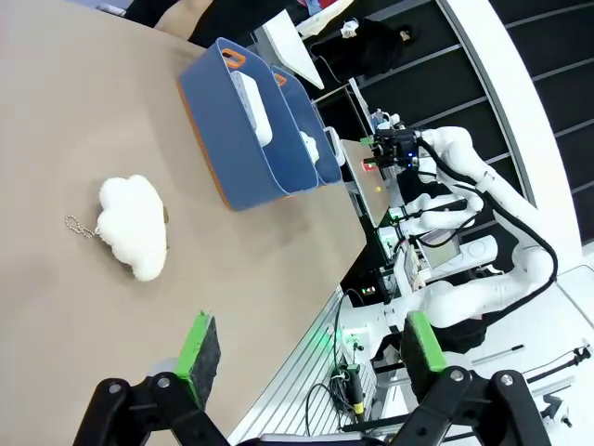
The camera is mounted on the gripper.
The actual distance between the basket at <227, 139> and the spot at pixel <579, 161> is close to 413.9 centimetres.
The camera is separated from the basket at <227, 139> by 47.5 centimetres.
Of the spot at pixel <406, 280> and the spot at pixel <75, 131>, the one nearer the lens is the spot at pixel <75, 131>.
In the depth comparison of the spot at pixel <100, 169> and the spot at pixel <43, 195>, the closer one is the spot at pixel <43, 195>.
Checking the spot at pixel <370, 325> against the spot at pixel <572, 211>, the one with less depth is the spot at pixel <370, 325>.
